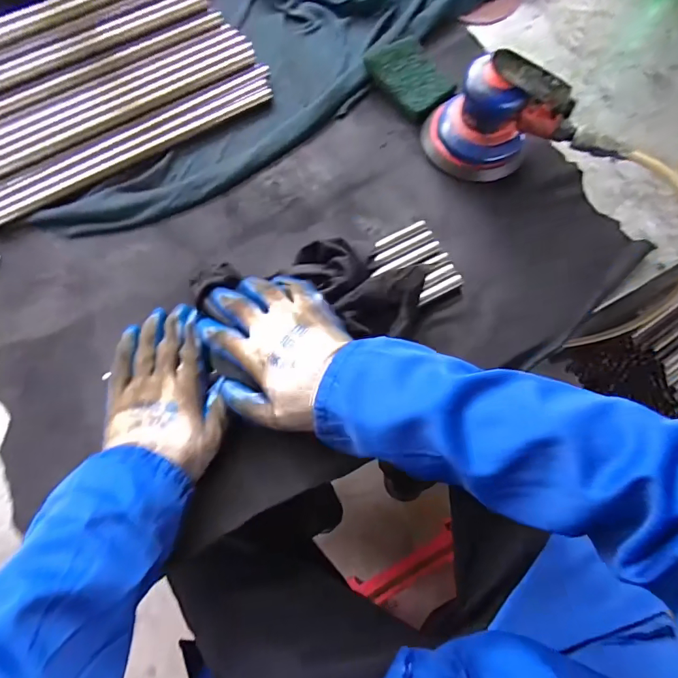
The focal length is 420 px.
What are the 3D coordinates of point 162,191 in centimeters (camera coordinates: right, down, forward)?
(-19.9, -16.7, 47.4)

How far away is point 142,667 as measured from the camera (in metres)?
0.96

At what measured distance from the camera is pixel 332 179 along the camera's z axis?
0.47 metres

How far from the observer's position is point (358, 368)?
0.31 metres

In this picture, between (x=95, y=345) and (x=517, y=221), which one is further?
(x=517, y=221)

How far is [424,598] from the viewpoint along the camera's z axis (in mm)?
982

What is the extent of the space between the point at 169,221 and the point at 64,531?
323mm

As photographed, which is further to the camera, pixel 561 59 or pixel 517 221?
pixel 561 59

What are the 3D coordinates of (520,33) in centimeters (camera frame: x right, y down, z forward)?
(23.3, -39.3, 54.0)

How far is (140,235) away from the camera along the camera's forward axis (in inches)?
18.33

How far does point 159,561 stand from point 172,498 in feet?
0.14

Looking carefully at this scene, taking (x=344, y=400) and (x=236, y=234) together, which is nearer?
(x=344, y=400)

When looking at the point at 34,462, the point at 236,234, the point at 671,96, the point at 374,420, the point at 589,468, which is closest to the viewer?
the point at 589,468

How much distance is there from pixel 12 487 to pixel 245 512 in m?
0.21

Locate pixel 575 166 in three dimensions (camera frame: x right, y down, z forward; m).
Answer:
(0.264, -0.192, 0.468)

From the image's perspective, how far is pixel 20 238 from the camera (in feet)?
1.49

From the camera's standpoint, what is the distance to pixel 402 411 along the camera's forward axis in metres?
0.29

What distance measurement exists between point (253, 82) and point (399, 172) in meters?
0.21

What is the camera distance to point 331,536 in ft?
3.22

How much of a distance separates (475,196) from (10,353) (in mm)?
506

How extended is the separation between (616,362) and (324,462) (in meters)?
0.72

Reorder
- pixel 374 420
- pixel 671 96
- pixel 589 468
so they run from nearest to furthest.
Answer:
pixel 589 468
pixel 374 420
pixel 671 96

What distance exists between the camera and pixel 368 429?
299 mm
